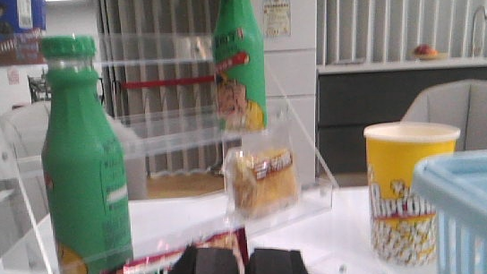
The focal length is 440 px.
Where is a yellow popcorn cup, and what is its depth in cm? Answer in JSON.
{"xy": [402, 217], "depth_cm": 58.6}
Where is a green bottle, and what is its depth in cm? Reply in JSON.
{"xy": [82, 154], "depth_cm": 35.3}
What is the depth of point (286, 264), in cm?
10.6
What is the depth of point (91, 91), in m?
0.358
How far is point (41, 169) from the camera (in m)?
0.396
